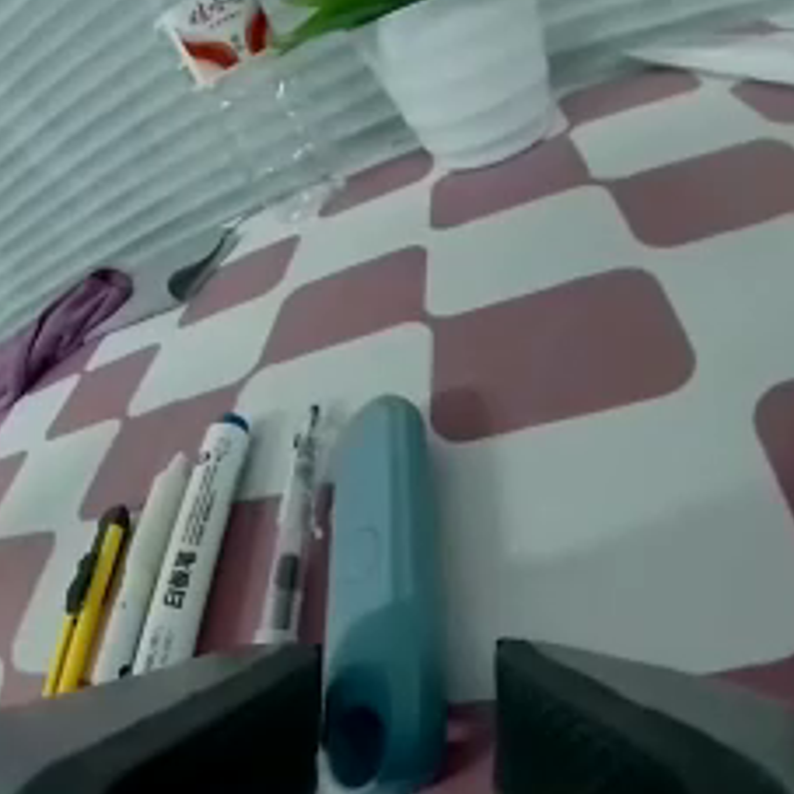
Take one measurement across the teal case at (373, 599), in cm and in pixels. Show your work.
Real span ≈ 2.6 cm
Edge pixels: (327, 599), (442, 599)
Apparent span = 442 - 327 = 115 px
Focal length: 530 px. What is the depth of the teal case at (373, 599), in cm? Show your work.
Distance from the camera = focal length * real span / apparent span = 530 * 2.6 / 115 = 12.0 cm
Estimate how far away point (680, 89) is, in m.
0.271
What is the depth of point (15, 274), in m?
0.486
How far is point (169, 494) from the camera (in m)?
0.184
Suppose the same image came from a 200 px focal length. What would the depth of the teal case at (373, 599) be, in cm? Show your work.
Distance from the camera = focal length * real span / apparent span = 200 * 2.6 / 115 = 4.5 cm
